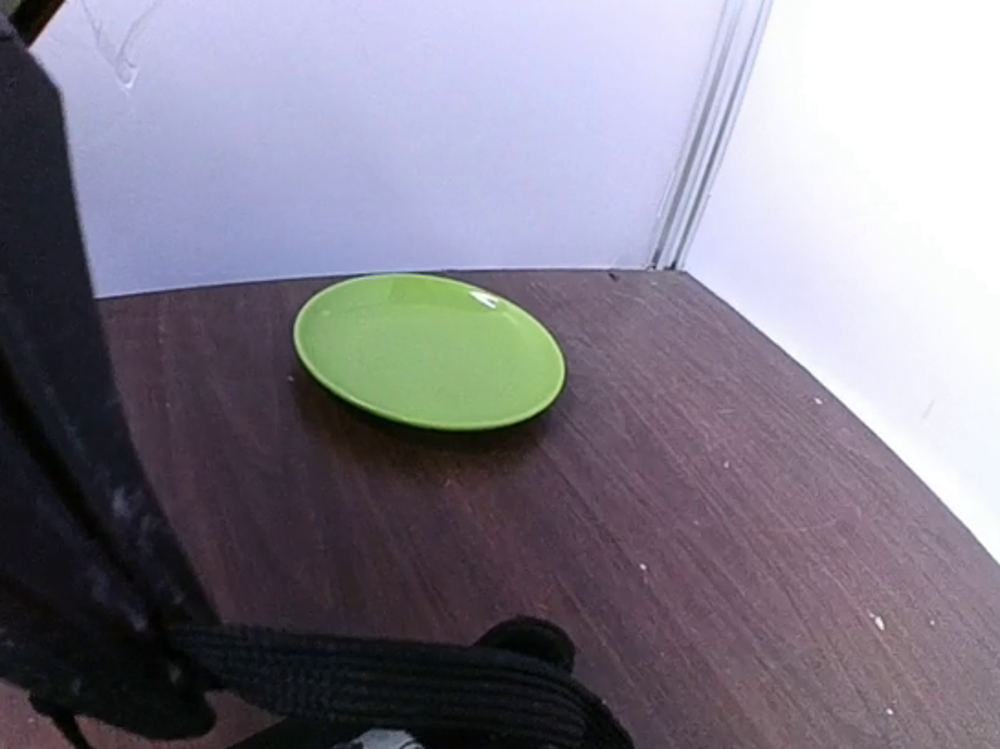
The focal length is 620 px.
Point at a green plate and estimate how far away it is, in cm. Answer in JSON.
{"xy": [422, 349], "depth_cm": 35.3}
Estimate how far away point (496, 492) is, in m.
0.28
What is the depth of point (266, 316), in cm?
36.5
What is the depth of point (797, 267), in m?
0.48
